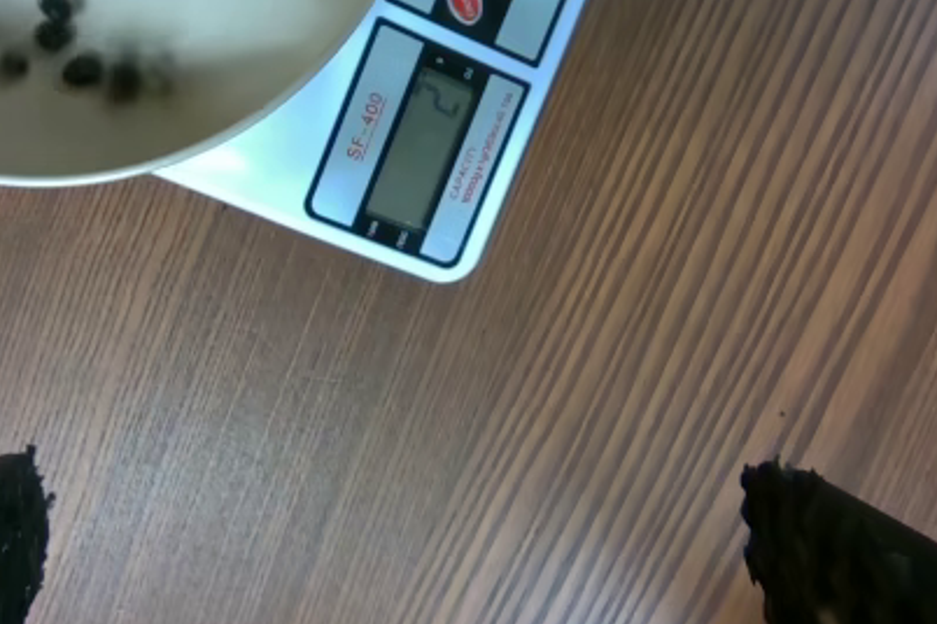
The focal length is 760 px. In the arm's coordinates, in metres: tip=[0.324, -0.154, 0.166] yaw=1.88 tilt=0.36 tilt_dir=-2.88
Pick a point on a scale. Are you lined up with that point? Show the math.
Scale: pixel (378, 161)
Where the gripper would land: (403, 281)
Gap right in the picture ≈ -0.008 m
Gap up in the picture ≈ 0.043 m
Picture right, in the arm's axes = (cos(yaw), sin(yaw)) = (cos(1.88), sin(1.88)) = (-0.304, 0.953)
Picture up, in the arm's axes = (-sin(yaw), cos(yaw)) = (-0.953, -0.304)
Move = gap right × picture right + gap up × picture up = -0.008 × (-0.304, 0.953) + 0.043 × (-0.953, -0.304) = (-0.039, -0.021) m
Goal = tip + move = (0.324, -0.154) + (-0.039, -0.021) = (0.285, -0.175) m
Distance to move = √((-0.039)² + (-0.021)²) = 0.044 m
Lined up (within 0.02 m)? 0.044 ≥ 0.02, so no
